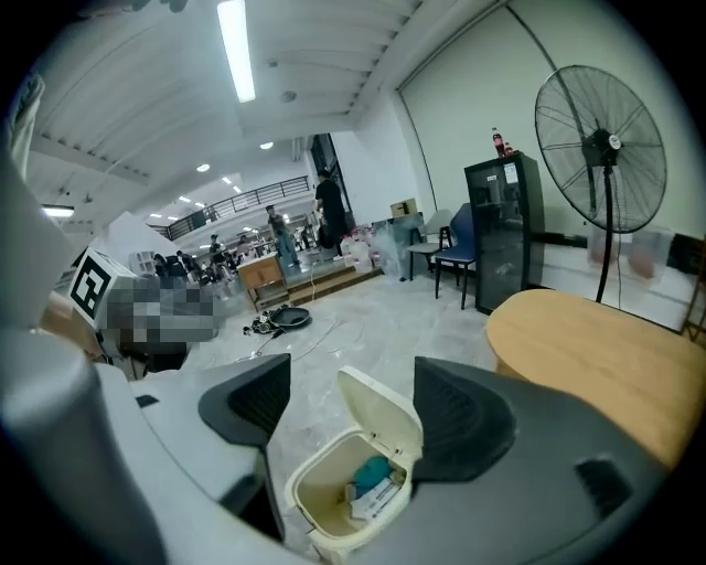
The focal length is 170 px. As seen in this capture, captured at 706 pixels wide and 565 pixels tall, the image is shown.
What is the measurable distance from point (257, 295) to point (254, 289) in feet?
0.36

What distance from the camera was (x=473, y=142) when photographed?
1.13m

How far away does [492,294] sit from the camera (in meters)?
0.96

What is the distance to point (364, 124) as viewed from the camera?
219.6 cm

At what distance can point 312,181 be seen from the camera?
418.4cm

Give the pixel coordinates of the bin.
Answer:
(319,503)

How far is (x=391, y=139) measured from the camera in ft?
6.20

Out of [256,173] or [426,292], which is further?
[256,173]

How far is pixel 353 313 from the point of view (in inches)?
65.52

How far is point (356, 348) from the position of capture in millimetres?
1176

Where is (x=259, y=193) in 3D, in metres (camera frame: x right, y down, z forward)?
(-2.435, -2.302, 3.925)

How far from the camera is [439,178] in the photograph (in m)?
1.73

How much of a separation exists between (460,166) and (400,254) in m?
1.23

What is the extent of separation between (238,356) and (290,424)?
1015mm

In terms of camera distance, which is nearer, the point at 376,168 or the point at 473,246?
the point at 473,246

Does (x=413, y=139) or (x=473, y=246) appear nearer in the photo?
(x=473, y=246)

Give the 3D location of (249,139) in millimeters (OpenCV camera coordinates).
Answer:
(-1584, -2210, 1949)

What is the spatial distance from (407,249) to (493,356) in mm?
1354
